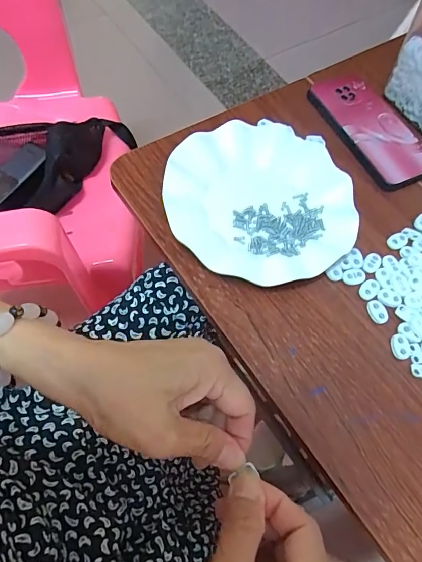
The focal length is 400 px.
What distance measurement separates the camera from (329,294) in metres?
0.382

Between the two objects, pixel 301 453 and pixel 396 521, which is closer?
pixel 396 521

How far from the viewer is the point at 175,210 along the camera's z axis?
38.5cm

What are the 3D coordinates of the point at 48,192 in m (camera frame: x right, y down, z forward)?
(-0.246, -0.134, 0.610)

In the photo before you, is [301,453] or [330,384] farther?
[301,453]

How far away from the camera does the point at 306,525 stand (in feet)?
0.733

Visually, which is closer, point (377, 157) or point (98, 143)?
point (377, 157)

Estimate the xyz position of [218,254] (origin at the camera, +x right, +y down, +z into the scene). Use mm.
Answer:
(7, -24, 370)

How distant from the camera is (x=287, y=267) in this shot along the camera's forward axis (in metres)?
0.370

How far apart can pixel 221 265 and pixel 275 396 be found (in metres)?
0.121

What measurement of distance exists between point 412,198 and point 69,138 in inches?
20.63

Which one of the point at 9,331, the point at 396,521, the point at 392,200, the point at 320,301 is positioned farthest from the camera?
the point at 392,200

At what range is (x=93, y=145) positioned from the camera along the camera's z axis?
0.686 m

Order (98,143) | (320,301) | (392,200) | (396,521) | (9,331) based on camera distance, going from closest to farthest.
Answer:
(9,331) → (396,521) → (320,301) → (392,200) → (98,143)

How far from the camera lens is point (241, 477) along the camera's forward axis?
0.239 m

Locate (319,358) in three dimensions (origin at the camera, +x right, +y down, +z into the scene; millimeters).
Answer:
(97, 69, 358)

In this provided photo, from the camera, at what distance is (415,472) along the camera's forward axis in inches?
12.66

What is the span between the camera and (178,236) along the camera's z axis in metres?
0.371

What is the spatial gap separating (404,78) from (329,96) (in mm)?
86

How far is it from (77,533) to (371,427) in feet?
0.906

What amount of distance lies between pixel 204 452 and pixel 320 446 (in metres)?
0.135

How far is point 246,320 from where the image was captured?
0.363 meters

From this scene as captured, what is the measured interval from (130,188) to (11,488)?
0.291 metres
